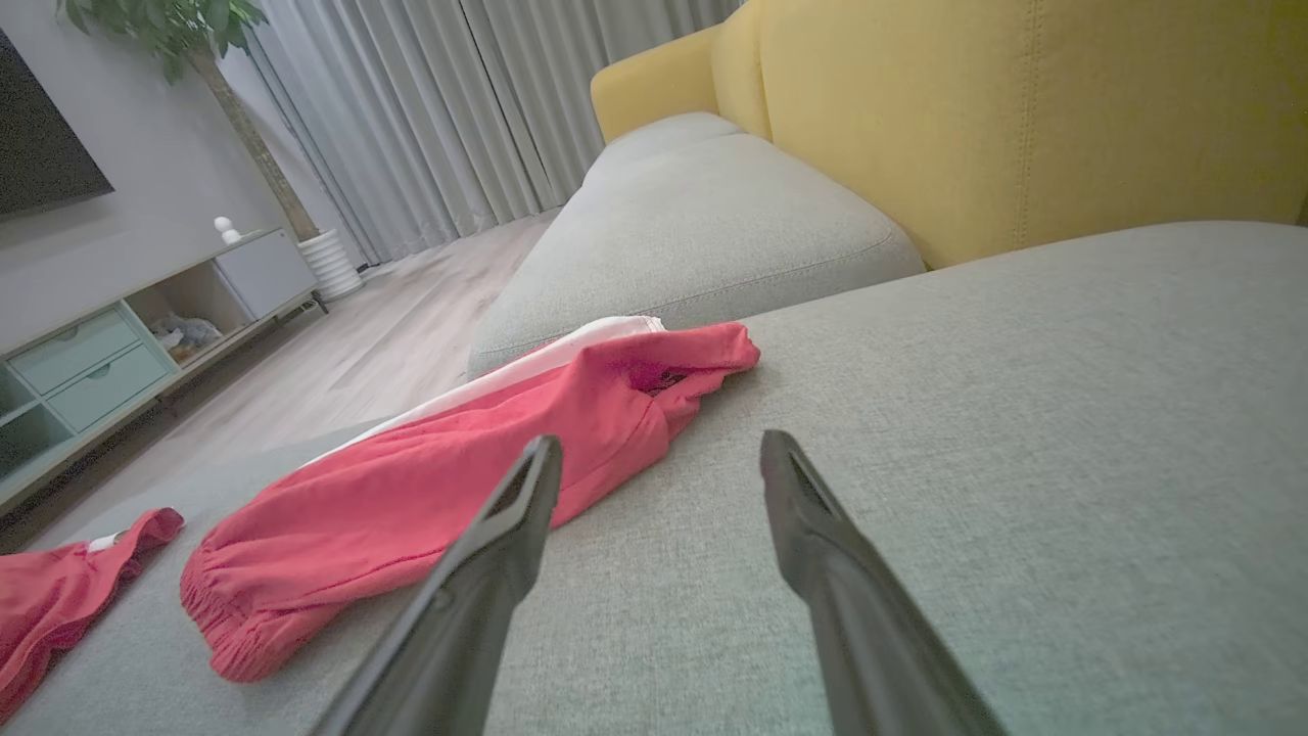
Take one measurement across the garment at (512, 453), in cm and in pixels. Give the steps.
Real size ≈ 29.0 cm
Opposite edges: (193, 618), (745, 334)
Size in the image = √((745 - 193)² + (618 - 334)²) = 621 px
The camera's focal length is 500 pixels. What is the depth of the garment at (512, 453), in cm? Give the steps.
Distance from the camera = focal length · real size / size in the image = 500 · 29.0 / 621 = 23.3 cm
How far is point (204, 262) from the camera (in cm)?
215.2
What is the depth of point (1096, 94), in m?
0.386
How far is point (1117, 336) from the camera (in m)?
0.234
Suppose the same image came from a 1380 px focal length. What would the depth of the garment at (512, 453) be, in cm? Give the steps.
Distance from the camera = focal length · real size / size in the image = 1380 · 29.0 / 621 = 64.4 cm
